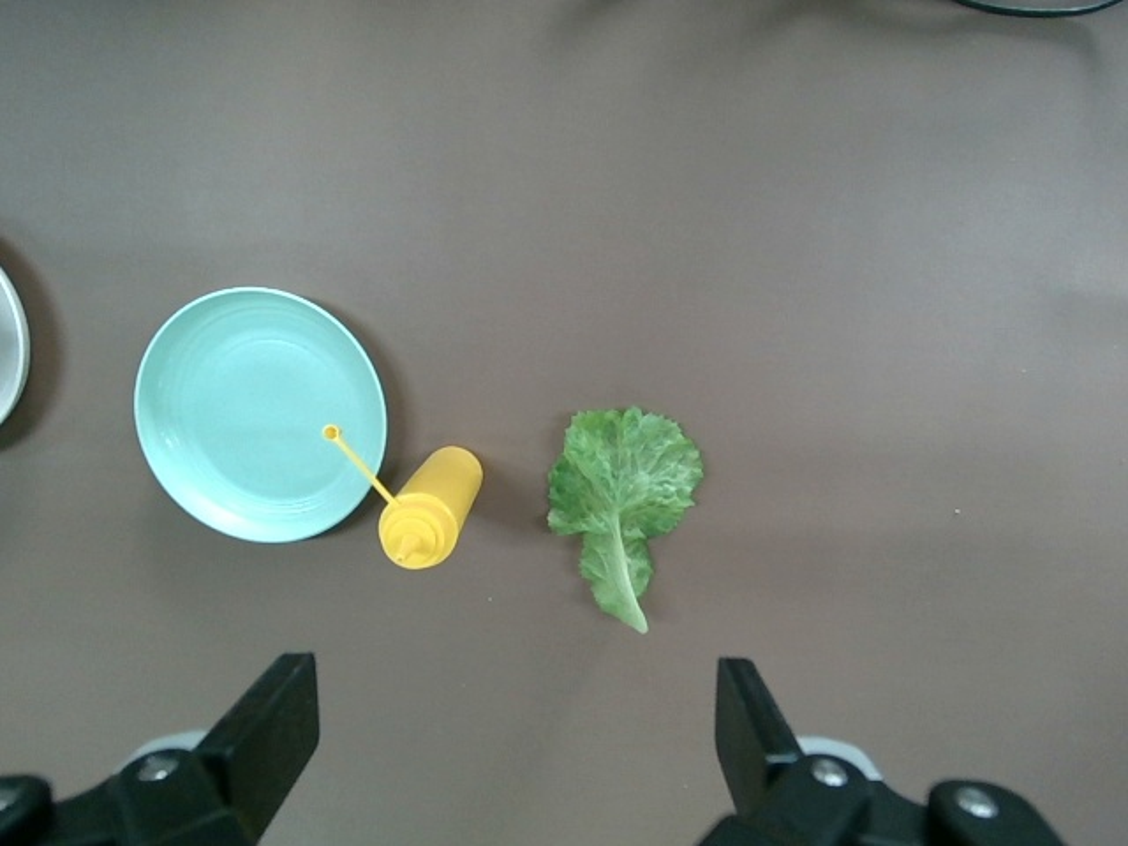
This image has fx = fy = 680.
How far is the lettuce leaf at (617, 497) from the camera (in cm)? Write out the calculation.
Physical size ≈ 14.3 cm
Opposite edges: (587, 582), (649, 412)
Size in the image = √((649 − 587)² + (582 − 412)²) = 181 px
Depth = focal length × physical size ÷ size in the image = 680 × 14.3 ÷ 181 = 53.7 cm
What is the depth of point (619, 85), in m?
0.491
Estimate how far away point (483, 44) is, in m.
0.490
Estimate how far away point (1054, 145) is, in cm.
48.5
